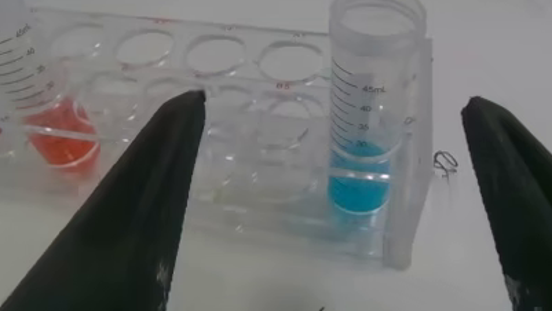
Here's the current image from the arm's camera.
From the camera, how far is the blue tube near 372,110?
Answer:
6 in
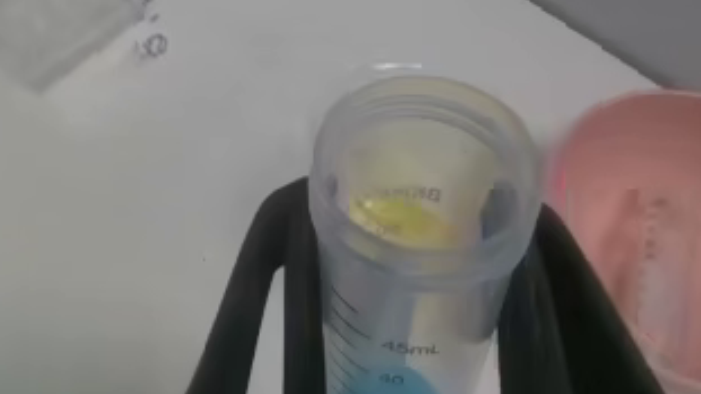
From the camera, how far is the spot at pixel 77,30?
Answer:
17 in
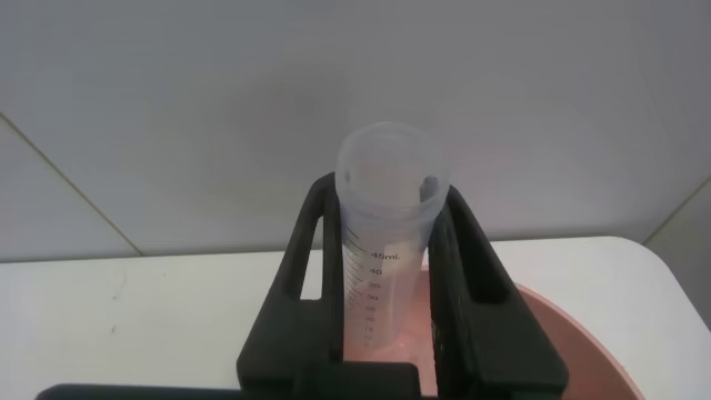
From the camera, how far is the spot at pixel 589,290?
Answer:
9 in
